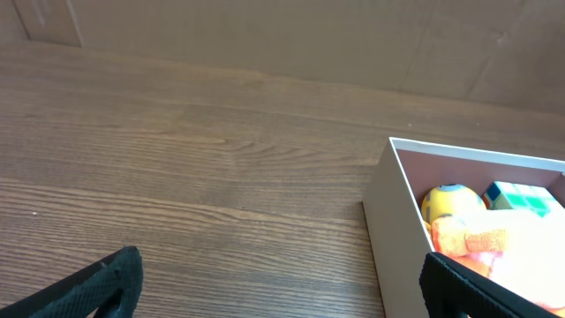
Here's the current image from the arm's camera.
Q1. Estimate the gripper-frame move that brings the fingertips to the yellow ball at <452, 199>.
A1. right by 0.167 meters, then down by 0.086 meters, then forward by 0.165 meters

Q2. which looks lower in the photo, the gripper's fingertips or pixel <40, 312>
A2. pixel <40, 312>

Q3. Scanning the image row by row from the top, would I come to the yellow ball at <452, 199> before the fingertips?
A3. yes

